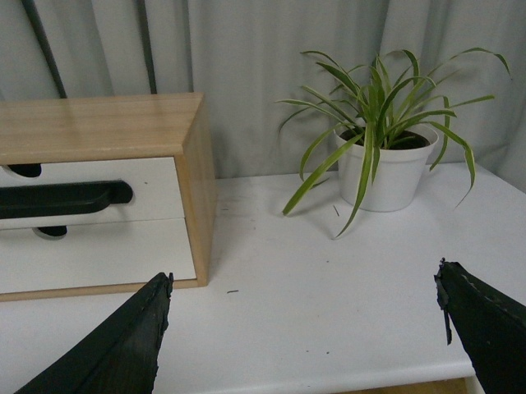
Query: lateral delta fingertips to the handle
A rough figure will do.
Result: 9 inches left
